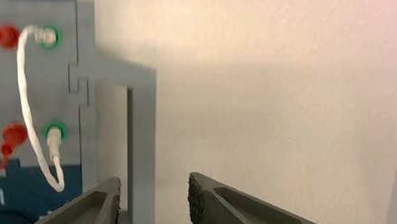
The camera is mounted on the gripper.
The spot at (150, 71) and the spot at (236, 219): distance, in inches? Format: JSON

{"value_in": 5.8}

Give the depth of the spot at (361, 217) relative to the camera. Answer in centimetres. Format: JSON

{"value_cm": 41.3}

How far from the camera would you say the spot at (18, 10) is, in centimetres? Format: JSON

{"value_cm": 19.7}

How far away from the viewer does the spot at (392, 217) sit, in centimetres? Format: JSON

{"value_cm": 41.8}

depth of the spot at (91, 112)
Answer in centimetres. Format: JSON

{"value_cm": 22.0}

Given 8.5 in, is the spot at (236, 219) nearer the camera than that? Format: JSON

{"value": true}

